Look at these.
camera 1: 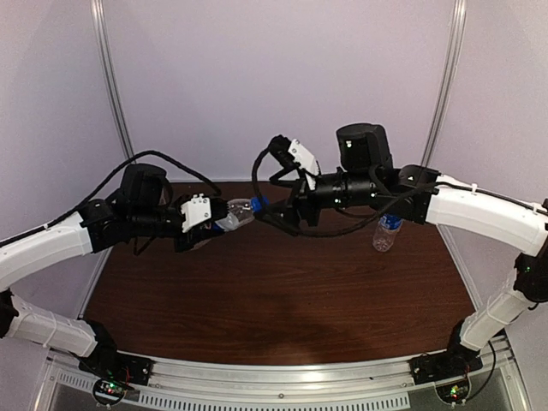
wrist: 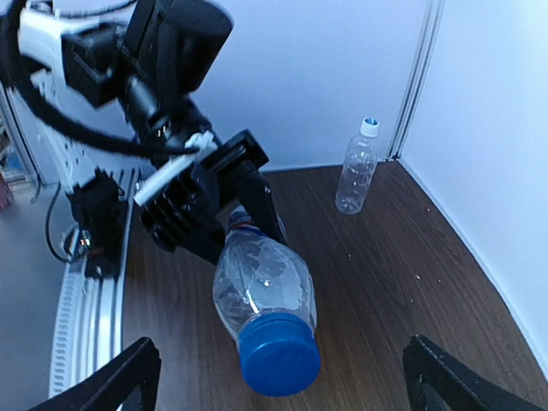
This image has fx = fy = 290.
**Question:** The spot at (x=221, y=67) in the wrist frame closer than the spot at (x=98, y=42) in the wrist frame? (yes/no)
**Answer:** No

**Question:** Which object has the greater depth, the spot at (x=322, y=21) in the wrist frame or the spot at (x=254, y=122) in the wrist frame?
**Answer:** The spot at (x=254, y=122) in the wrist frame

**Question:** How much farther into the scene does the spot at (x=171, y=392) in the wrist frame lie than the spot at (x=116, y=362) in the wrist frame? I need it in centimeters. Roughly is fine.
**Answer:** 25 centimeters

